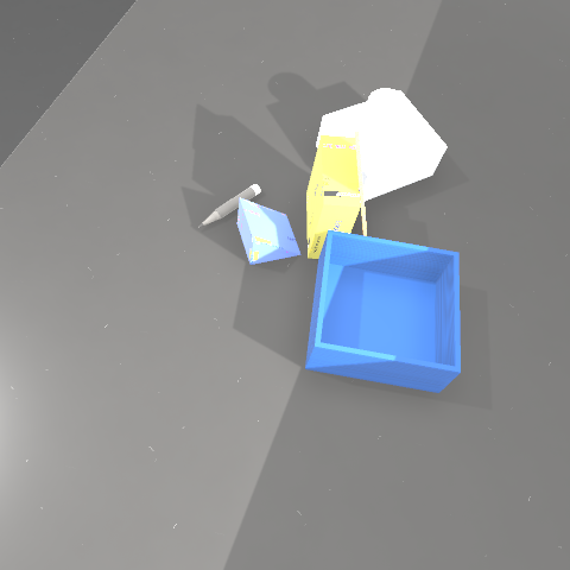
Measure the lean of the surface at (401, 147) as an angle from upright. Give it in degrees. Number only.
90
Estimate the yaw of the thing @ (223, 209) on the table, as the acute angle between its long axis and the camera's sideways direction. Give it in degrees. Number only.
43
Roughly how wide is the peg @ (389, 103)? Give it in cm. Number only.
5.3
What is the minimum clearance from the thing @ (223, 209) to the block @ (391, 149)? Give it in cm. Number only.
10.8
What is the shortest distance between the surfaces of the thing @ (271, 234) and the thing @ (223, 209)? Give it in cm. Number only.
1.6
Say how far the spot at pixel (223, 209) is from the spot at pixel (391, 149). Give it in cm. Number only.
22.6
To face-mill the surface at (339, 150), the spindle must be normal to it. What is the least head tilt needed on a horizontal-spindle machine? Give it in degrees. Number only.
90
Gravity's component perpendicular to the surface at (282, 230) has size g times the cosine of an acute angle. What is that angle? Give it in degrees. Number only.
39
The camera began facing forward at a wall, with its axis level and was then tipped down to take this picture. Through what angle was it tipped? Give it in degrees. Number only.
60
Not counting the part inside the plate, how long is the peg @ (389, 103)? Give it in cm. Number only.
3.7
